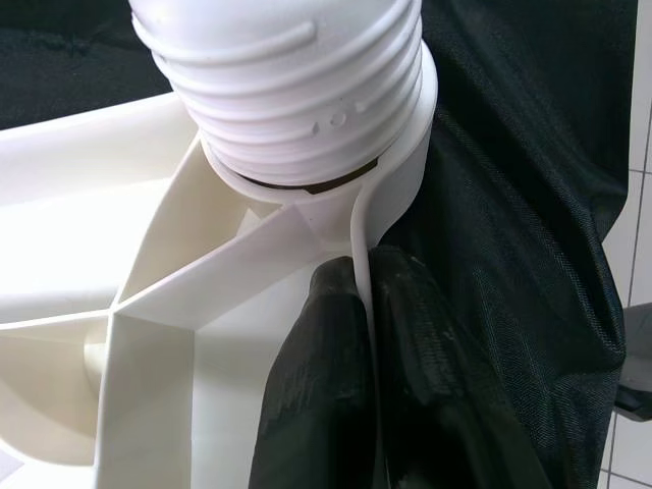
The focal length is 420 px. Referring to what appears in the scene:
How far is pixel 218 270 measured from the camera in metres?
0.107

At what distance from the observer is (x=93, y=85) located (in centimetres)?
15.8

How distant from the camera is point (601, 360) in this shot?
106 mm

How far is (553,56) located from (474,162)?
1.58 inches

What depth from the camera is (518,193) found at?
118 mm

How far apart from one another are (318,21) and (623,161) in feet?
0.352

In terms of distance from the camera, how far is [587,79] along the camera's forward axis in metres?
0.122

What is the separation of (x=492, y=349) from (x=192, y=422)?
0.087 meters

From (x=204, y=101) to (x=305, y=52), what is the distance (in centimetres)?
2.0

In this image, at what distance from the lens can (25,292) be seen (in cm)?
16.1

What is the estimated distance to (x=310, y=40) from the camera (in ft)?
0.199

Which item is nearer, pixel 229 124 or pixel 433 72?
pixel 229 124

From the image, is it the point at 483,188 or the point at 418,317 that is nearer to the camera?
the point at 418,317

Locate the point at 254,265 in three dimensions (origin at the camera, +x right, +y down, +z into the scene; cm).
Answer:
(-2.0, 0.6, 11.0)

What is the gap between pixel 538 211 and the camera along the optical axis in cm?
11.6

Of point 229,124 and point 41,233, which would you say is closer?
point 229,124

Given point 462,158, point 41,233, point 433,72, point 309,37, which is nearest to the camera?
point 309,37

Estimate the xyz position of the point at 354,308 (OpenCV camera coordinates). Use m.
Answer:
(0.004, 0.011, 0.069)

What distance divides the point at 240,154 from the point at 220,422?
80mm

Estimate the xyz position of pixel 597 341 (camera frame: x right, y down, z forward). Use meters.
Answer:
(0.070, 0.026, 0.107)

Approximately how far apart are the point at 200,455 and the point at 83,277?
85 millimetres

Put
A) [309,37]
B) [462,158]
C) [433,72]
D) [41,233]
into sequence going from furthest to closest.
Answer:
1. [41,233]
2. [462,158]
3. [433,72]
4. [309,37]

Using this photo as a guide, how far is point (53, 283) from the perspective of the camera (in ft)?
0.521
